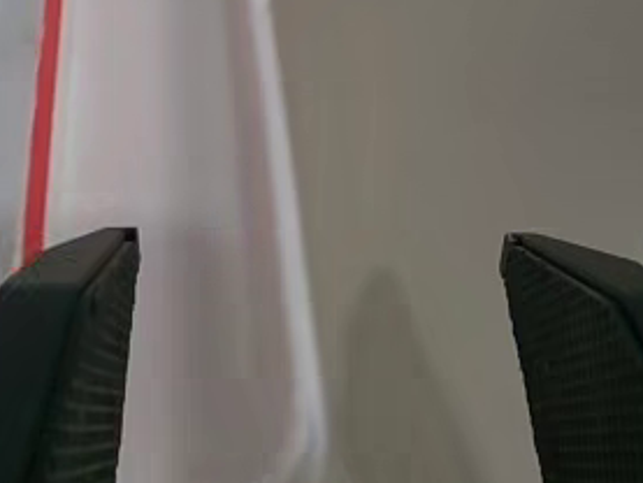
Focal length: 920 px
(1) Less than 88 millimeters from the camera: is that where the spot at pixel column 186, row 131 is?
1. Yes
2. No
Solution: 2
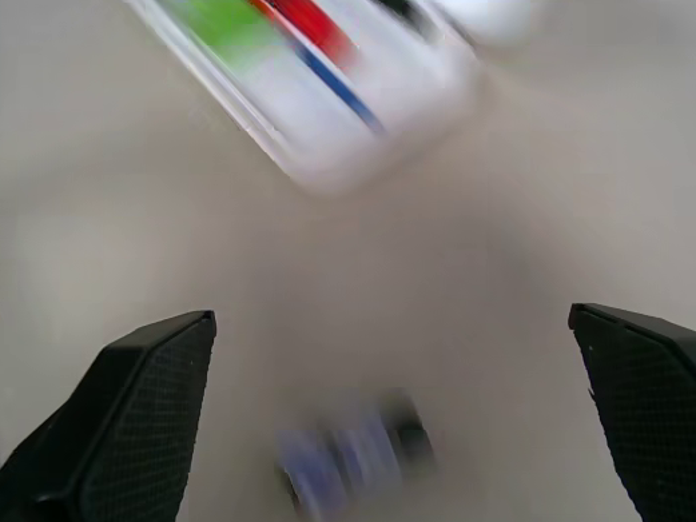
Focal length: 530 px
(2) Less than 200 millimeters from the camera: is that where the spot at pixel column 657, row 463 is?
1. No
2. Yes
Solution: 2
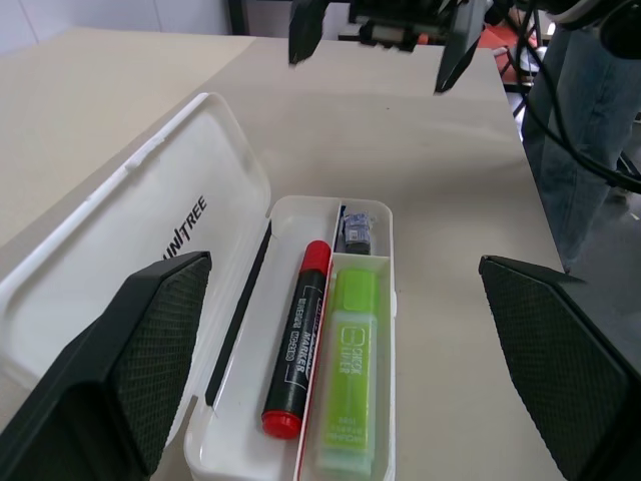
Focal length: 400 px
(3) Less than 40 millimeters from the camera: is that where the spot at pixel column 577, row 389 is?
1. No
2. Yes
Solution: 1
